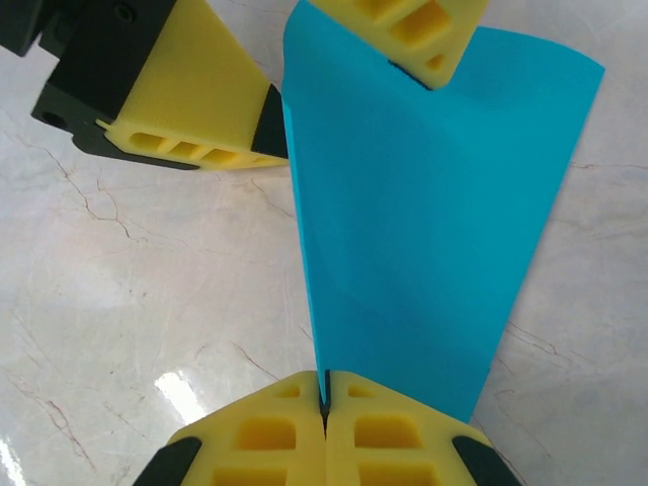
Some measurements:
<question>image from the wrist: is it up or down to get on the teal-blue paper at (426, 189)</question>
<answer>Up</answer>
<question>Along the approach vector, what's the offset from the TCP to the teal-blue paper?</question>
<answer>About 5.2 cm</answer>
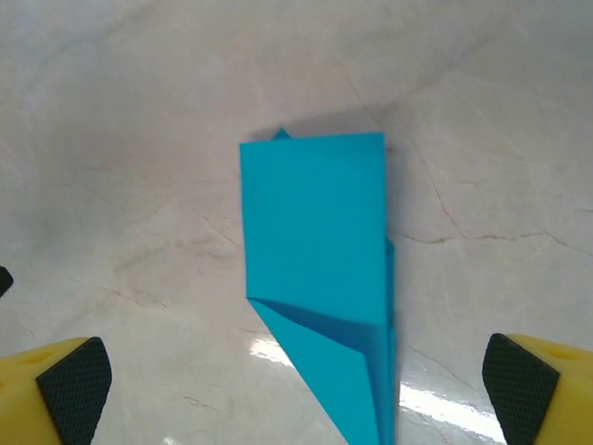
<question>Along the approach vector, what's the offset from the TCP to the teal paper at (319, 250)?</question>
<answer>About 11.3 cm</answer>
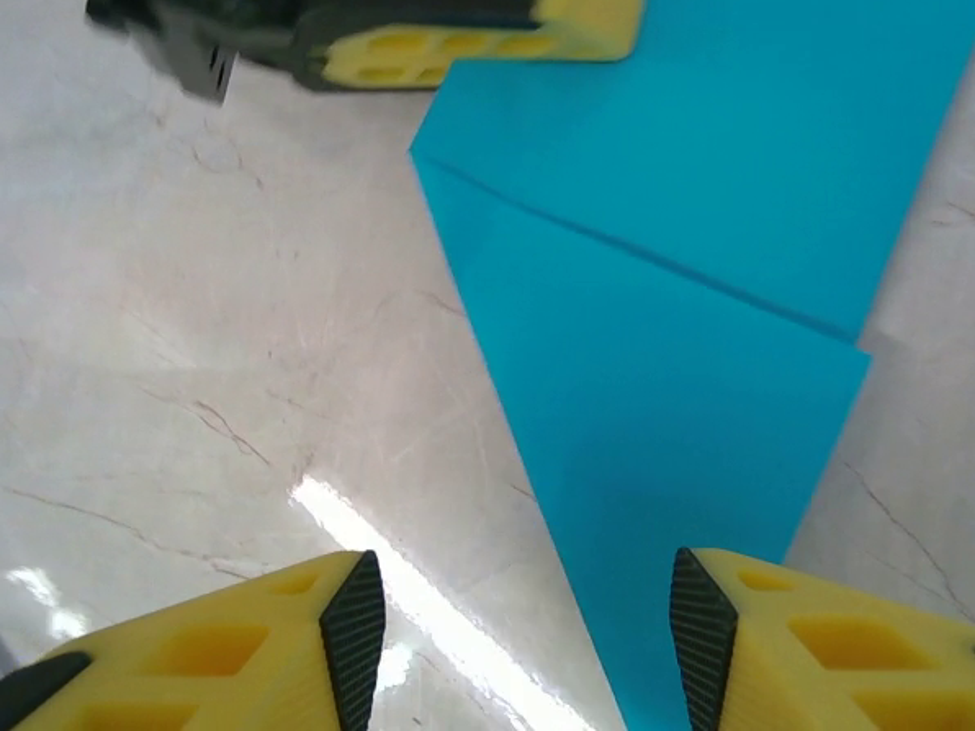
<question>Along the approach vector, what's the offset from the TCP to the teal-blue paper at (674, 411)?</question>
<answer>About 4.4 cm</answer>
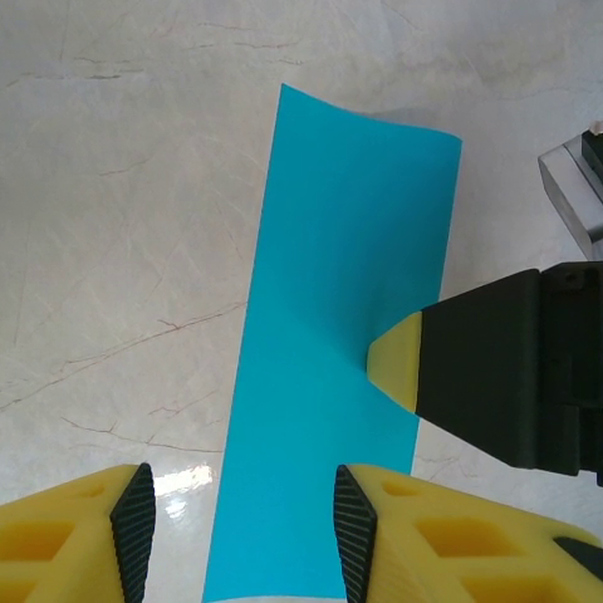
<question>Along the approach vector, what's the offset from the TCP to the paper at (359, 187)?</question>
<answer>About 13.9 cm</answer>
